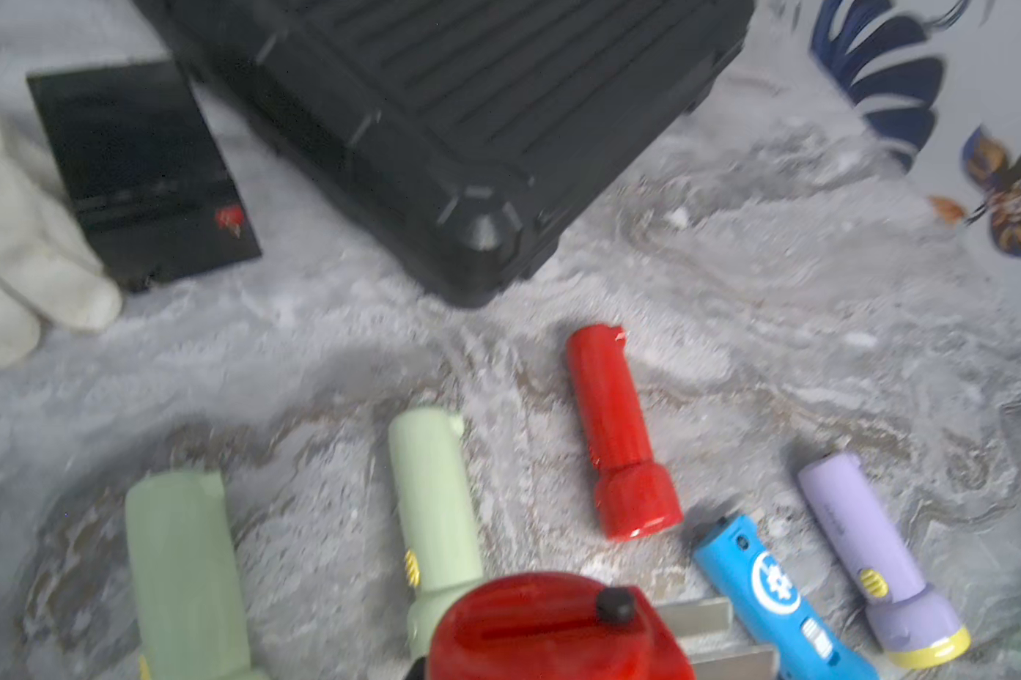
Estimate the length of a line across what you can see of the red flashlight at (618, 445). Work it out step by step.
Actual span ≈ 11.9 cm
Edges: (583, 328), (646, 535)
Span in the image = √((646 − 583)² + (535 − 328)²) = 216 px
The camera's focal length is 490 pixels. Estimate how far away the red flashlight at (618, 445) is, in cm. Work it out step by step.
Depth = focal length × actual span ÷ span in the image = 490 × 11.9 ÷ 216 = 27.0 cm
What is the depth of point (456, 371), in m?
0.299
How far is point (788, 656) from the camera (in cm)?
26.6
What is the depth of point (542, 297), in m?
0.332
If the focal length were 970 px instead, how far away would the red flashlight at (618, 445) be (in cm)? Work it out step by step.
Depth = focal length × actual span ÷ span in the image = 970 × 11.9 ÷ 216 = 53.4 cm
